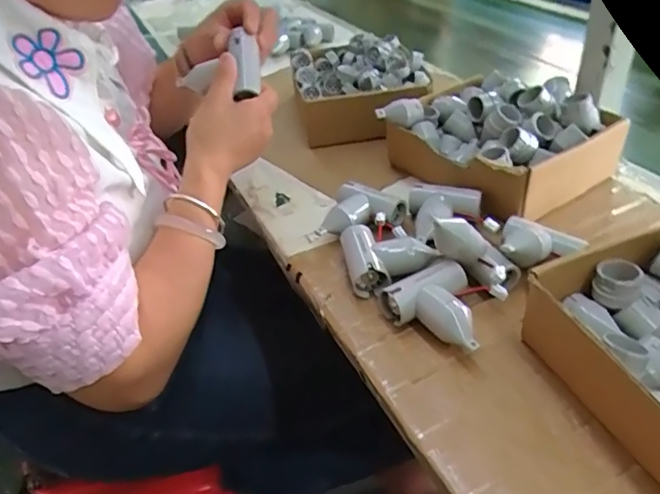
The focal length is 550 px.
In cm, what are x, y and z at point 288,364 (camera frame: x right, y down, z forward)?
(-5.3, 15.1, 70.7)

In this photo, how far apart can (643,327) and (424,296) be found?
0.167 meters

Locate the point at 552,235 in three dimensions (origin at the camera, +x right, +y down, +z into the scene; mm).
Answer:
(210, -11, 519)

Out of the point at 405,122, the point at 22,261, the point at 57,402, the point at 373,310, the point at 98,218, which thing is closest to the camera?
the point at 22,261

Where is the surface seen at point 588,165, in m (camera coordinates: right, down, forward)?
(0.280, -0.088, 0.595)

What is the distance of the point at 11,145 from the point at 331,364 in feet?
1.514

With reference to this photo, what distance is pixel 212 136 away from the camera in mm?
544

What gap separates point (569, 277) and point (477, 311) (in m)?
0.083

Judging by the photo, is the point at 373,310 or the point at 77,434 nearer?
the point at 373,310

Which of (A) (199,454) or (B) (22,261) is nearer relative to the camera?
(B) (22,261)

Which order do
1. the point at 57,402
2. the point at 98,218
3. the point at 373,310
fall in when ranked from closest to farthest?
1. the point at 98,218
2. the point at 373,310
3. the point at 57,402

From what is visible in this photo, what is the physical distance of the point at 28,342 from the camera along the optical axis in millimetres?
411

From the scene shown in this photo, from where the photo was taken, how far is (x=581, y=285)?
0.447 m

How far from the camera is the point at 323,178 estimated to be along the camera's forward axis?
75.2cm

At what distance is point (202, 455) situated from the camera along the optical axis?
2.189ft

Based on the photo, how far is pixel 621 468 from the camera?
37.1 centimetres

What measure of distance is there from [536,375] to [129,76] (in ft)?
1.915

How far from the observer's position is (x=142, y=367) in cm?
46.8

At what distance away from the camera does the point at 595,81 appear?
63.5 cm

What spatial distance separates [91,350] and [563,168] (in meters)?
0.477

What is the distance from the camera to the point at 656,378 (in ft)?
1.285

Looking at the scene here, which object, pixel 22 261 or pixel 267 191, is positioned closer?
pixel 22 261

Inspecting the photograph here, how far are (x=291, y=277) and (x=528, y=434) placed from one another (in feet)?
0.880
